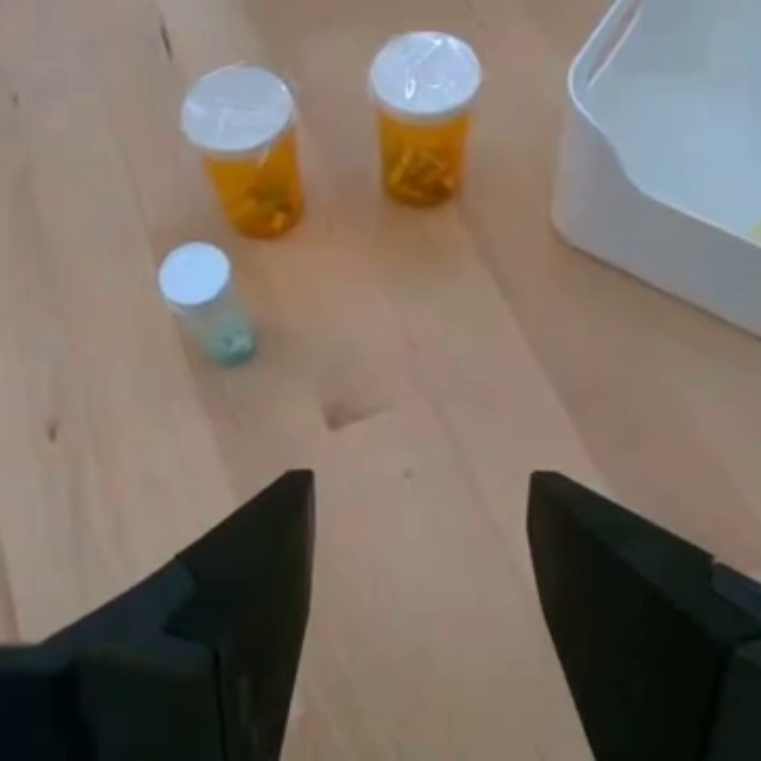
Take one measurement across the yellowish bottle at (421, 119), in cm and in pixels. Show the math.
Physical size ≈ 3.8 cm
Opposite edges: (379, 119), (470, 119)
Size in the image = 470 - 379 = 91 px
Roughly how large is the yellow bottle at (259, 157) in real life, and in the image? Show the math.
Physical size ≈ 7.4 cm
Opposite edges: (216, 71), (293, 226)
Size in the image = sqrt((293 - 216)^2 + (226 - 71)^2) = 173 px
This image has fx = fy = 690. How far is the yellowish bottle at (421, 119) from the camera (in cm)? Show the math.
Distance = focal length * physical size / size in the image = 690 * 3.8 / 91 = 28.8 cm
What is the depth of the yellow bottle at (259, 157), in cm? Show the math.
Distance = focal length * physical size / size in the image = 690 * 7.4 / 173 = 29.5 cm
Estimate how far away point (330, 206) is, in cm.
33.6
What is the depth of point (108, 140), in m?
0.359
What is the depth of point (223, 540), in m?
0.079
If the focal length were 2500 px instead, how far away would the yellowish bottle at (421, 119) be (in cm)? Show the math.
Distance = focal length * physical size / size in the image = 2500 * 3.8 / 91 = 104.4 cm
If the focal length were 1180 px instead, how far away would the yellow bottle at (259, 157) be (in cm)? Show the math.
Distance = focal length * physical size / size in the image = 1180 * 7.4 / 173 = 50.5 cm
